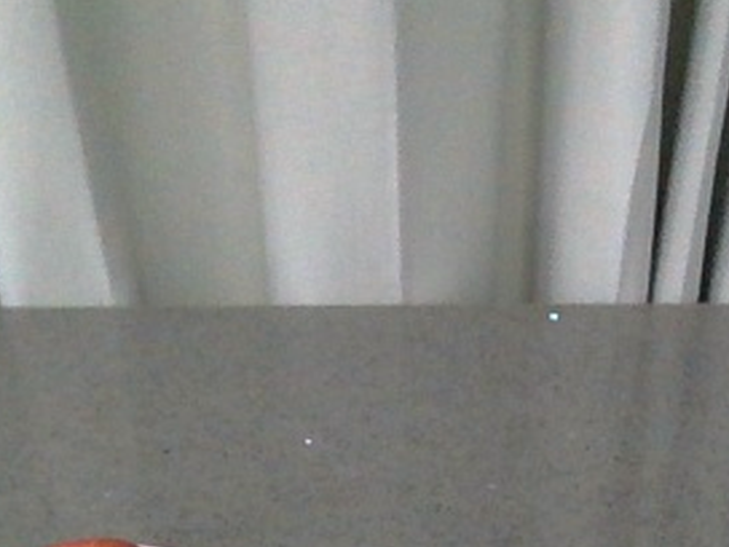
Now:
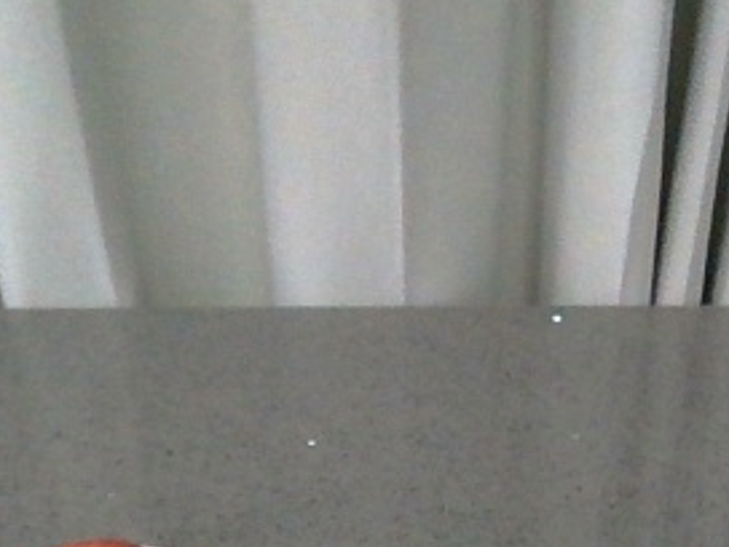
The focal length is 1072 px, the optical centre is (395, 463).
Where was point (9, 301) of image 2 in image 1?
[5, 300]
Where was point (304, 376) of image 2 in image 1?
[300, 375]
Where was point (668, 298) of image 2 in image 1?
[665, 296]
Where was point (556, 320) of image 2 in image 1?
[553, 318]
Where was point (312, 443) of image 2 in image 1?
[308, 442]
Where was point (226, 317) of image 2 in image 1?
[223, 316]
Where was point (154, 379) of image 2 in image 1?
[150, 378]
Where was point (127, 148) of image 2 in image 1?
[123, 147]
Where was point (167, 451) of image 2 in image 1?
[163, 450]
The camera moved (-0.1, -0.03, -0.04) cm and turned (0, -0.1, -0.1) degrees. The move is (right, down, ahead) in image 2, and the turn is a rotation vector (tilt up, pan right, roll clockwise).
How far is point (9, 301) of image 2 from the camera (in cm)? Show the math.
Same point in image 1: (5, 300)
Lens distortion: small
With the camera's turn undone = (5, 300) rotated by (0, 0.1, 0.1) degrees = (7, 299)
Parallax in x = 7 − 9 = -2 px, too small to triangulate
Depth ≈ 72.9 cm
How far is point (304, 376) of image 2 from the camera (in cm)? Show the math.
Same point in image 1: (300, 375)
Lens distortion: small
With the camera's turn undone = (300, 375) rotated by (0, 0.1, 0.1) degrees = (302, 375)
Parallax in x = 302 − 304 = -2 px, too small to triangulate
Depth ≈ 64.6 cm
